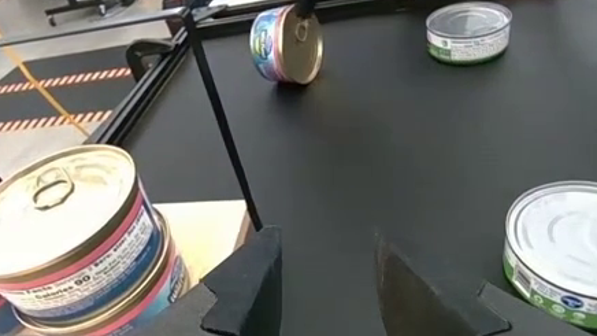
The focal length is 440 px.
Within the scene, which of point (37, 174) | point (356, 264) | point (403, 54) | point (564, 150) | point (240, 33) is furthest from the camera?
point (240, 33)

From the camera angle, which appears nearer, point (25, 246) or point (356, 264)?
point (25, 246)

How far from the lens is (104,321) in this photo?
0.676ft

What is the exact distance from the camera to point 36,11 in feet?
13.66

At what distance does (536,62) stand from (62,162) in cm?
44.0

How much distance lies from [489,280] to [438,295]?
0.766 feet

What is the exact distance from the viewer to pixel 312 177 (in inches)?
15.21

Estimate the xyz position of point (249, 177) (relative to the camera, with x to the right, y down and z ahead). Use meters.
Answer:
(-0.044, 0.009, 0.404)

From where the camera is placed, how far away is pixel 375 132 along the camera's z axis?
42.0cm

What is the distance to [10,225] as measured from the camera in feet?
0.67

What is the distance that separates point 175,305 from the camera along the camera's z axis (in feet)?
0.22

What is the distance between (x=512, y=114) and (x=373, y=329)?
24.3 cm

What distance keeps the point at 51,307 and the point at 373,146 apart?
0.943ft

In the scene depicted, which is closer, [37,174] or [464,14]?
[37,174]

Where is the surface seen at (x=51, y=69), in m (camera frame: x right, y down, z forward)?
(-1.782, -0.711, 3.146)

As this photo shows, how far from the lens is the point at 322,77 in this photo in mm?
520

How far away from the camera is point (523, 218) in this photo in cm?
26.7

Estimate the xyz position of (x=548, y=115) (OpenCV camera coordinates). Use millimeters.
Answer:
(215, -45, 386)

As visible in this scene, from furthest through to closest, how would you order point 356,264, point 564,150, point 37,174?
point 564,150, point 356,264, point 37,174

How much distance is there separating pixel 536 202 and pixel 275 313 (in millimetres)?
238

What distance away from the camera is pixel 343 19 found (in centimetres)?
63.7

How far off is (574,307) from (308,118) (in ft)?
0.95
